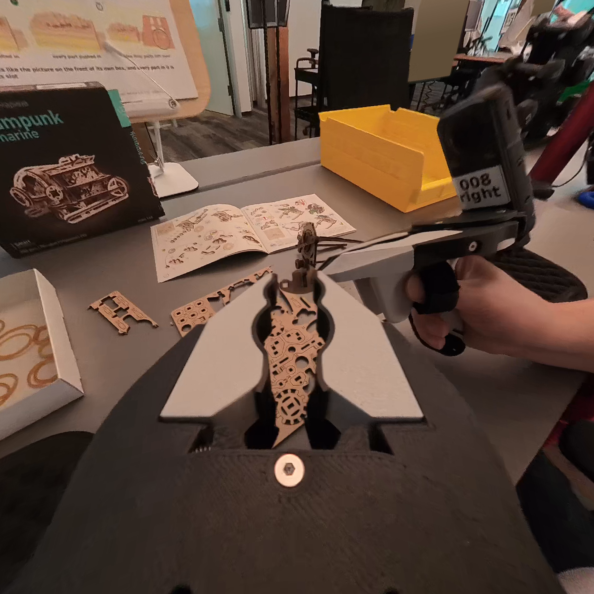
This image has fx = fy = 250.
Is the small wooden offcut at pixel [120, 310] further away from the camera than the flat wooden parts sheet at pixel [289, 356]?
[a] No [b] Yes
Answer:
b
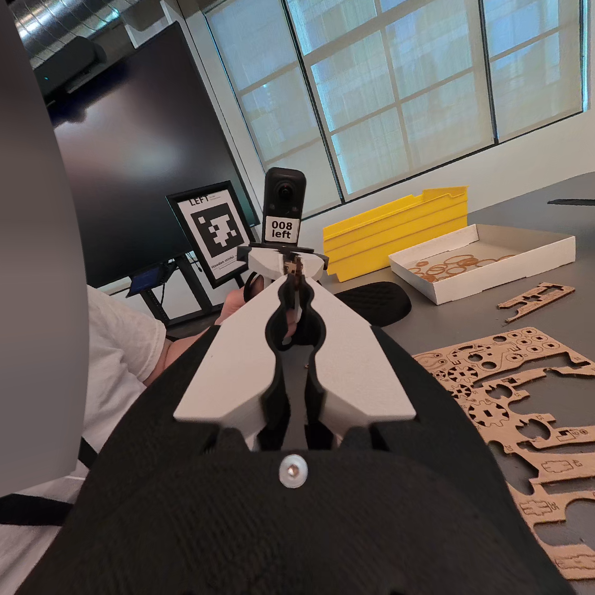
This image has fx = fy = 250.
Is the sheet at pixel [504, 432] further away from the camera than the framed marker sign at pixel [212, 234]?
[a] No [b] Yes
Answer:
a
